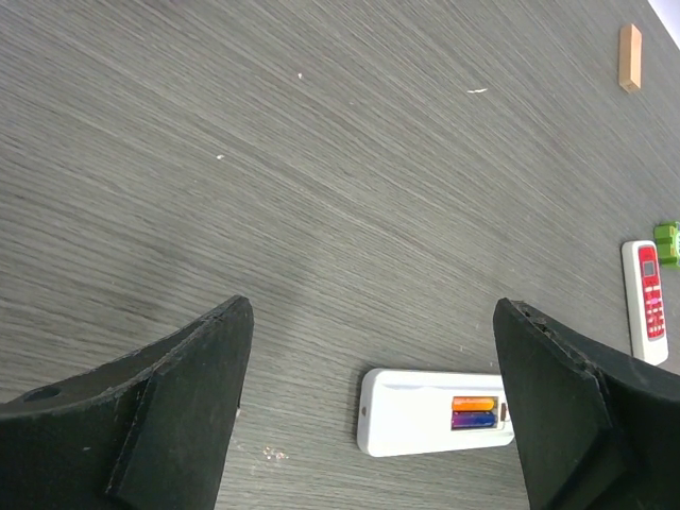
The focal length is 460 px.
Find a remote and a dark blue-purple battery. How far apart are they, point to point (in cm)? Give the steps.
Remote: pixel (434, 412), depth ≈ 28.1 cm
Dark blue-purple battery: pixel (474, 420), depth ≈ 30.3 cm
Offset in the image plane ≈ 3.2 cm
Depth offset = 30.3 − 28.1 = 2.2 cm
Straight-line distance = √(offset in the image plane² + depth offset²) = √(3.2² + 2.2²) = 3.9 cm
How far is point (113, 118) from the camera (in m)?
0.207
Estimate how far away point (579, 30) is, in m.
0.480
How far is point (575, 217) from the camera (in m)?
0.440
